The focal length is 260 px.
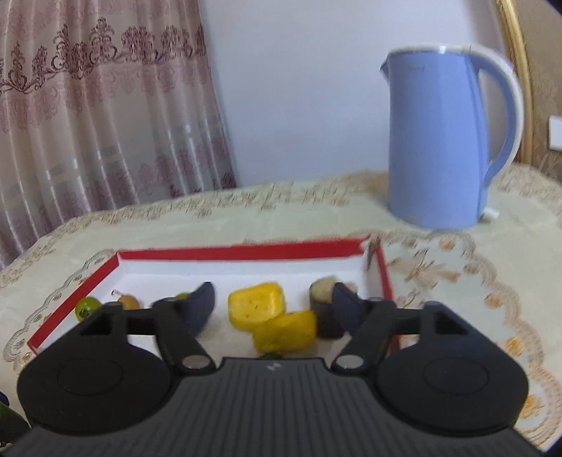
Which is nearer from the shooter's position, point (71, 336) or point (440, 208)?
point (71, 336)

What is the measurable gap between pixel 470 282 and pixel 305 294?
16.1 centimetres

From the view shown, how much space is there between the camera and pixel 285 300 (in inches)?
8.86

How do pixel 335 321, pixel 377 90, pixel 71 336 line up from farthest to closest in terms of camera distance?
pixel 377 90 → pixel 335 321 → pixel 71 336

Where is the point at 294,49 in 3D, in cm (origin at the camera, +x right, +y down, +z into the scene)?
(8.9, -70.3, 89.5)

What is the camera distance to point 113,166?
2.888 ft

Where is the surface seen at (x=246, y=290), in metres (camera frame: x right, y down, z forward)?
(-0.022, 0.055, 0.206)

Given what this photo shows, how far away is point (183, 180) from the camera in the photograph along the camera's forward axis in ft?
3.843

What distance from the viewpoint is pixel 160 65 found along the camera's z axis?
0.961 meters

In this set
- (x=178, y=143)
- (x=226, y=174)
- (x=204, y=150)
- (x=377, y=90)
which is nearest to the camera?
(x=377, y=90)

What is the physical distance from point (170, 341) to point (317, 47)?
1084 millimetres

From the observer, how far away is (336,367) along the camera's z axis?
0.055 meters

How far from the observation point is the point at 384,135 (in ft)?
2.994

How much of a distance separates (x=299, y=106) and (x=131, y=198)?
0.785m

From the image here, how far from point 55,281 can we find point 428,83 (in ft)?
2.015

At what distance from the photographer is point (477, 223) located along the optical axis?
0.888ft

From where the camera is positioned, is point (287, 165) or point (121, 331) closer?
point (121, 331)

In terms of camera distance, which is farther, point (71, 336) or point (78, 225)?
point (78, 225)

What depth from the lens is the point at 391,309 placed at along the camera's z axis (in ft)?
0.270

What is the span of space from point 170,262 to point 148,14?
1238mm

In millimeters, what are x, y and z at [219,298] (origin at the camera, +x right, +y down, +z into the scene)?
(-52, 73, 241)

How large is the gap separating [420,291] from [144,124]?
1089 millimetres

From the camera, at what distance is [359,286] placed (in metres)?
0.221
